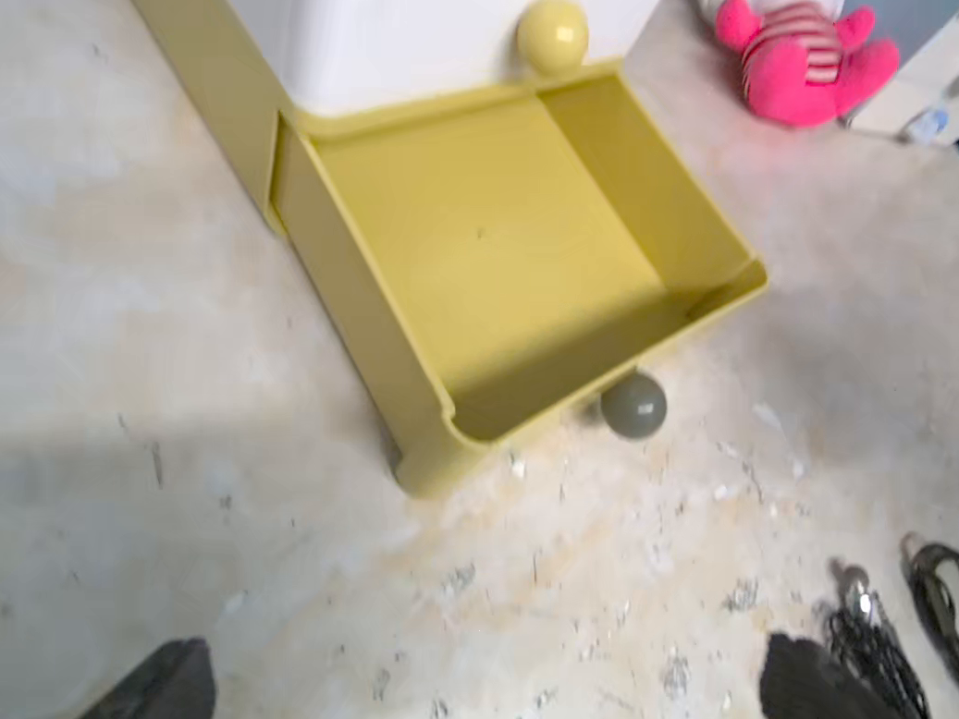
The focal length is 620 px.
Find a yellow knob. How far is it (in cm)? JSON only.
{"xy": [550, 29], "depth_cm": 23.9}
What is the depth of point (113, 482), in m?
0.210
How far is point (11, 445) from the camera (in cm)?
20.5
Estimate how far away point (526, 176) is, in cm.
35.7
